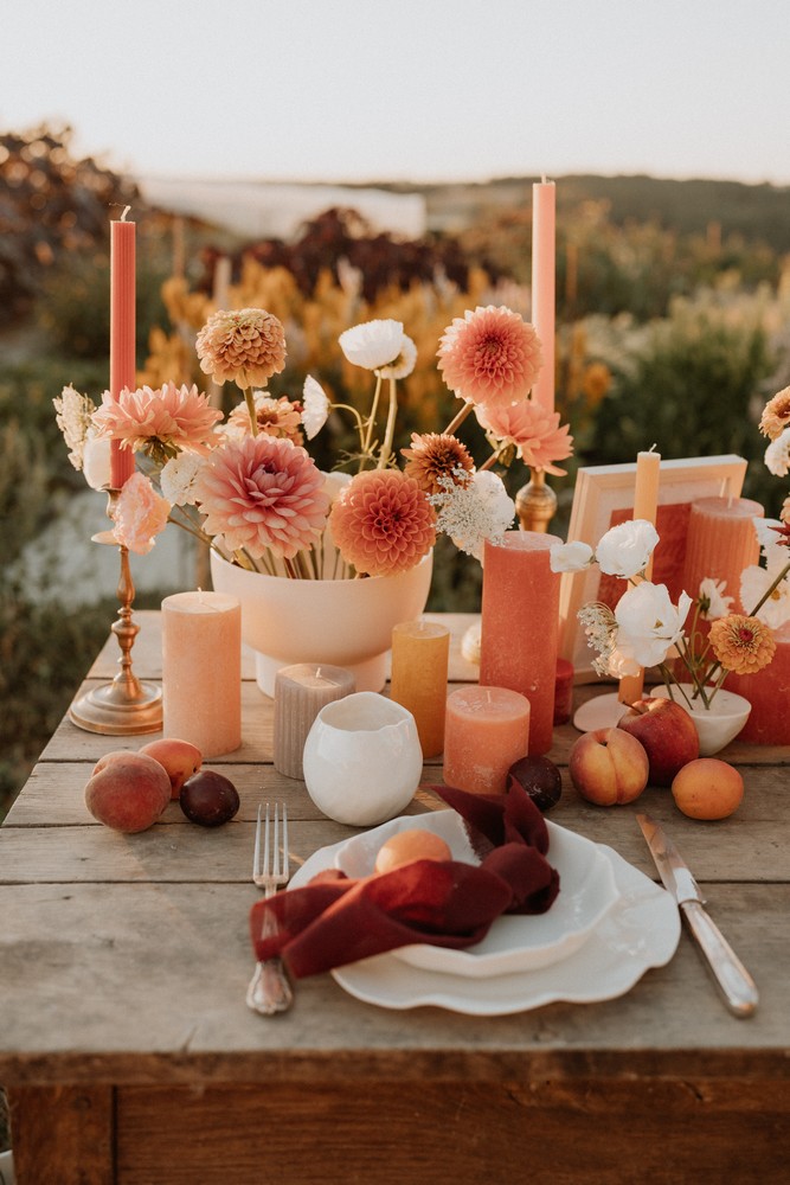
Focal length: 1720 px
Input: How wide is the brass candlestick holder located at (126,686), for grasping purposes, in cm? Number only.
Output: 7.1
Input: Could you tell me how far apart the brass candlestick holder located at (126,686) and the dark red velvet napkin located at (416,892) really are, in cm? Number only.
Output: 49.5
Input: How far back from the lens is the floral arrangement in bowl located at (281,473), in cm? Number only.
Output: 136.2
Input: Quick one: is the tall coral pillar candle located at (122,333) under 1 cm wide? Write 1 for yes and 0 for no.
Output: 0
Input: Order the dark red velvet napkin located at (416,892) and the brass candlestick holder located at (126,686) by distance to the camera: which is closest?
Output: dark red velvet napkin
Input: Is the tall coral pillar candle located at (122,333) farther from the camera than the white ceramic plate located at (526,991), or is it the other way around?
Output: tall coral pillar candle
